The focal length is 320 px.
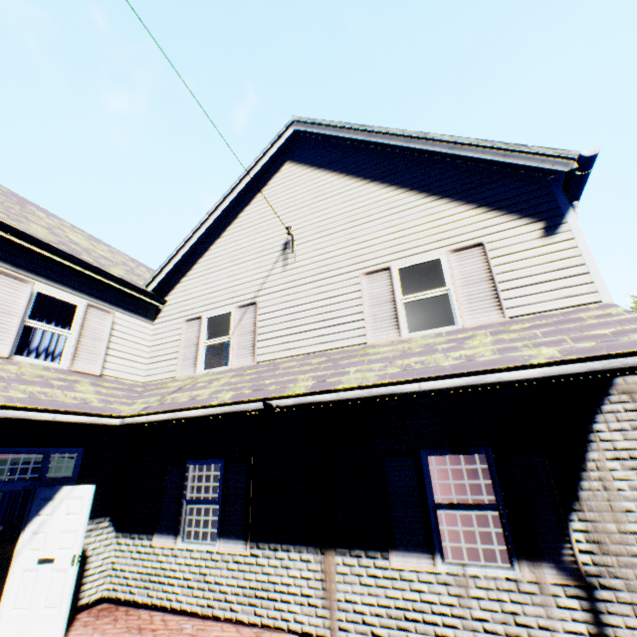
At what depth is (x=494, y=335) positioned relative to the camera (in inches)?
192

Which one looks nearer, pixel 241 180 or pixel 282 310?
pixel 282 310

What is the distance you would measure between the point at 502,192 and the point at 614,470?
4.82 metres

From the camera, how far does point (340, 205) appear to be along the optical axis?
7723 millimetres

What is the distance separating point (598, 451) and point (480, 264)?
3.26m

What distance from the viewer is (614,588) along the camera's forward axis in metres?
3.80

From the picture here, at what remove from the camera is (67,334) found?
23.3ft

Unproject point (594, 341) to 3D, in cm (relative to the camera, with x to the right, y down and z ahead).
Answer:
(337, 29, 389)

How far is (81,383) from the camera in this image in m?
6.72

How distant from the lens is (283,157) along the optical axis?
930 centimetres

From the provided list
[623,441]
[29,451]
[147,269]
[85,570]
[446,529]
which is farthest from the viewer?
[147,269]

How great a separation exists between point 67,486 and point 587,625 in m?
8.23

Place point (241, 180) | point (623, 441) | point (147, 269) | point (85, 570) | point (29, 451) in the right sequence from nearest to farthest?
point (623, 441)
point (29, 451)
point (85, 570)
point (241, 180)
point (147, 269)

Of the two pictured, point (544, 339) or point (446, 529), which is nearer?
point (544, 339)

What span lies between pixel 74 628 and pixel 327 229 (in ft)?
30.0

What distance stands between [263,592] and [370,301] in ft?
18.1

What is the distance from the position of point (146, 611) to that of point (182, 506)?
1.91m

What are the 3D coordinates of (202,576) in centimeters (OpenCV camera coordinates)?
(-218, 485, 598)

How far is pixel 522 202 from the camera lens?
588cm

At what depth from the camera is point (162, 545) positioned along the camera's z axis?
654 cm

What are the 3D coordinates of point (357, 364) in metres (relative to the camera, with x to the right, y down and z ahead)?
(0.67, 0.78, 5.40)

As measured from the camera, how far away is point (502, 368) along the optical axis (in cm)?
399

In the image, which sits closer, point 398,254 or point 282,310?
point 398,254
